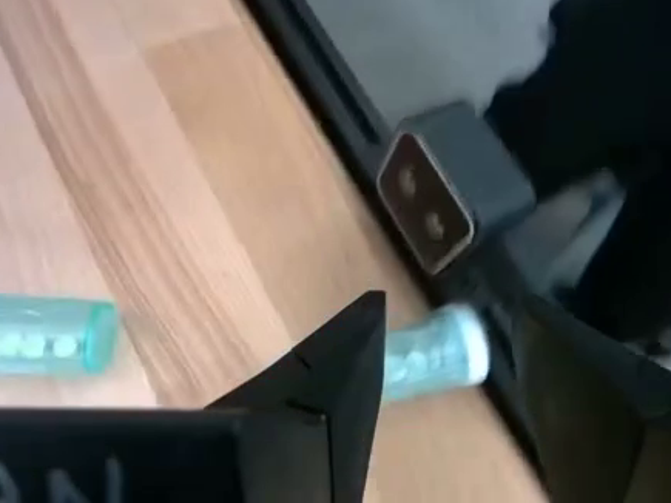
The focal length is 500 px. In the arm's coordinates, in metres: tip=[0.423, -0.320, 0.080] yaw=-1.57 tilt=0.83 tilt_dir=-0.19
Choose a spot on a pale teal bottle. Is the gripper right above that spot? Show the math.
Pale teal bottle: pixel (434, 352)
Spot straight below the gripper: (402, 369)
Gap right in the image ≈ 0.011 m
Gap up in the image ≈ 0.006 m
Image right, in the arm's axes = (cos(yaw), sin(yaw)) = (cos(-1.57), sin(-1.57)) = (0.001, -1.000)
Image up, in the arm's axes = (-sin(yaw), cos(yaw)) = (1.000, 0.001)
Move = gap right × image right + gap up × image up = 0.011 × (0.001, -1.000) + 0.006 × (1.000, 0.001) = (0.006, -0.011) m
New position = tip + move = (0.423, -0.320) + (0.006, -0.011) = (0.429, -0.331) m
Length of the move = √(0.006² + (-0.011)²) = 0.013 m
Lined up (within 0.02 m)? 0.013 < 0.02, so yes
